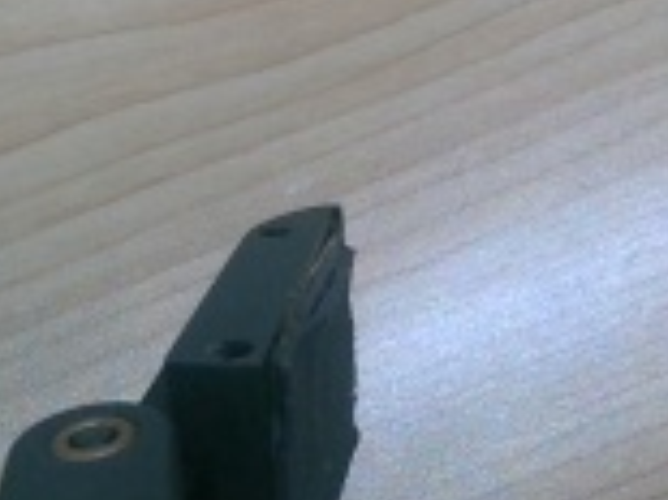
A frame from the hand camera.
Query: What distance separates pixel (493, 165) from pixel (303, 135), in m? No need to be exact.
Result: 0.03
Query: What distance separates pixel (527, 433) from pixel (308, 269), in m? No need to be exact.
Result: 0.06
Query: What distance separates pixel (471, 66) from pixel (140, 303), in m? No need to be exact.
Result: 0.07
